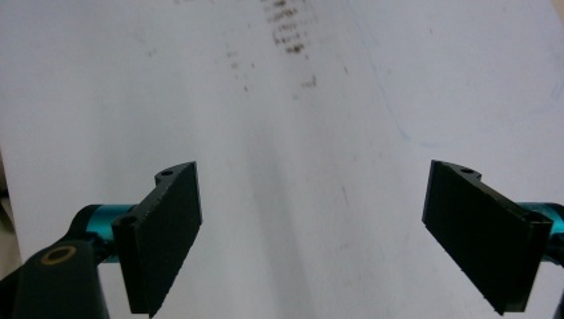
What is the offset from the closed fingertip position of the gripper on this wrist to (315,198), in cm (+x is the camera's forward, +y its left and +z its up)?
(11.7, -1.8, -2.5)

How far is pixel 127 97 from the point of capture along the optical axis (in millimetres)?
226

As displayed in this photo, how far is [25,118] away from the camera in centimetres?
21.5

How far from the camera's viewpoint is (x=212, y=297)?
0.209 m

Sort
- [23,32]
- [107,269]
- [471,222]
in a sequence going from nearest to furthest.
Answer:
[471,222] < [107,269] < [23,32]

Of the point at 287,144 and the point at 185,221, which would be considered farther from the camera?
the point at 287,144

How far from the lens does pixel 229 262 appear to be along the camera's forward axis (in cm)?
21.4

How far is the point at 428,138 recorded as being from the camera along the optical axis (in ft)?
0.814

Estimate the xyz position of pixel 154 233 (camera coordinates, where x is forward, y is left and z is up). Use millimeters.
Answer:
(69, 30, -18)

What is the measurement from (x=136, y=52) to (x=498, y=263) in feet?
0.857

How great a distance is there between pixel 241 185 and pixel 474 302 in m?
0.208

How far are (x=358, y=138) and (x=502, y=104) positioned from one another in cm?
14.1

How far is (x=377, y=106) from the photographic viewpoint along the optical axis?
24.8 centimetres

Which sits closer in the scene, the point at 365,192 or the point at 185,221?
the point at 185,221

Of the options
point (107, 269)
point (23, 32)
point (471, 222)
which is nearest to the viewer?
point (471, 222)

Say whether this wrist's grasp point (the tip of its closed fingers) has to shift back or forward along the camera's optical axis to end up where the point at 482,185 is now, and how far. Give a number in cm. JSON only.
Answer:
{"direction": "back", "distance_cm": 3.4}

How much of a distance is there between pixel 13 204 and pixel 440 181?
267 millimetres

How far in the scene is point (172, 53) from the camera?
0.774ft

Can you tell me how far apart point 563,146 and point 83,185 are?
40.4 cm

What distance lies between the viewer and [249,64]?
242 millimetres

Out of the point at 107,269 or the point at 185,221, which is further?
the point at 107,269

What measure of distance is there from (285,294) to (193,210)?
0.487 ft

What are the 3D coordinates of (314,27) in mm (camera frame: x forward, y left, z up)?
(254, -29, 116)

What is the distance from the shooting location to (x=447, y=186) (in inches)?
3.53

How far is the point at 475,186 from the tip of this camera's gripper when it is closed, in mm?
56

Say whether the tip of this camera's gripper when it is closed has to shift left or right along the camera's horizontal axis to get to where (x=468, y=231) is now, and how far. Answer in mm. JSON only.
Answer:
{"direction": "right", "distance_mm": 43}

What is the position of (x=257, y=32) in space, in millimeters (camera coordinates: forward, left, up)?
(248, 21, 109)
